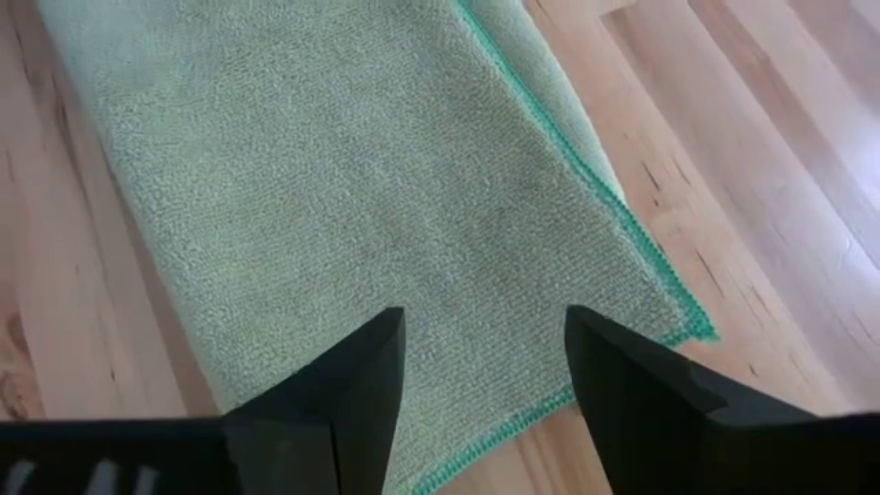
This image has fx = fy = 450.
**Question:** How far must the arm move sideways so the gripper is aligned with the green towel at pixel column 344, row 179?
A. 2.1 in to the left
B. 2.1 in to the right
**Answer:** A.

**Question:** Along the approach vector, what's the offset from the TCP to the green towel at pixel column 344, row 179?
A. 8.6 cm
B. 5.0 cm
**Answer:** A.

